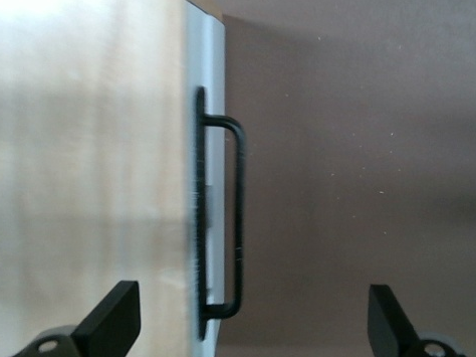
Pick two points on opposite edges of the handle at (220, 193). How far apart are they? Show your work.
True size ~ 15.7 cm
Edge pixels: (220, 116), (220, 319)
Apparent size = 319 - 116 = 203 px
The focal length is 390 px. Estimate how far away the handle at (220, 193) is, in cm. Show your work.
Distance from the camera = focal length * true size / apparent size = 390 * 15.7 / 203 = 30.2 cm
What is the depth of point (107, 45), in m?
0.215
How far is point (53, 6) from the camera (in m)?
0.209
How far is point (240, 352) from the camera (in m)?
0.516
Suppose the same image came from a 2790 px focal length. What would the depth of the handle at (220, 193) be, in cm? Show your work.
Distance from the camera = focal length * true size / apparent size = 2790 * 15.7 / 203 = 215.8 cm
